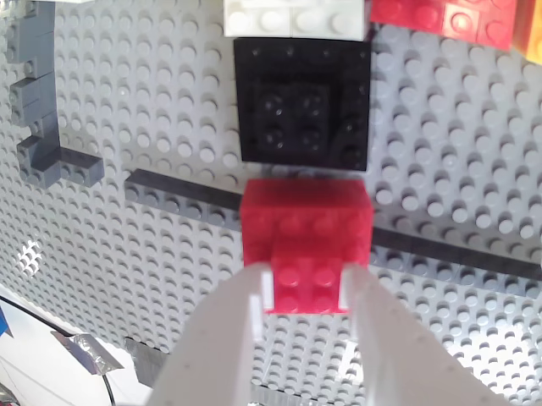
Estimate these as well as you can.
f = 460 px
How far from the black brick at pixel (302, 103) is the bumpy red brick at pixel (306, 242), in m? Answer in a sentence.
distance from the bumpy red brick at pixel (306, 242) to the black brick at pixel (302, 103) is roughly 0.034 metres
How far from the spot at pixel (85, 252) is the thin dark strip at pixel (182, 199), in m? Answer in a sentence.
distance from the thin dark strip at pixel (182, 199) to the spot at pixel (85, 252) is roughly 0.076 metres
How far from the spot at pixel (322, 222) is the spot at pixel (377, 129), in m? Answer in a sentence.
distance from the spot at pixel (377, 129) to the spot at pixel (322, 222) is roughly 0.030 metres
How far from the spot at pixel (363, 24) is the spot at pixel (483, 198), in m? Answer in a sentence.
distance from the spot at pixel (483, 198) to the spot at pixel (363, 24) is roughly 0.062 metres
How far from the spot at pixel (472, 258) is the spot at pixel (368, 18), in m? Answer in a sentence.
distance from the spot at pixel (368, 18) to the spot at pixel (472, 258) is roughly 0.075 metres
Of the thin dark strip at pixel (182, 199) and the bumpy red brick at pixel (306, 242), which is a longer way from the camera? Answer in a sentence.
In terms of distance to the camera, between the thin dark strip at pixel (182, 199) and the bumpy red brick at pixel (306, 242) the larger belongs to the thin dark strip.
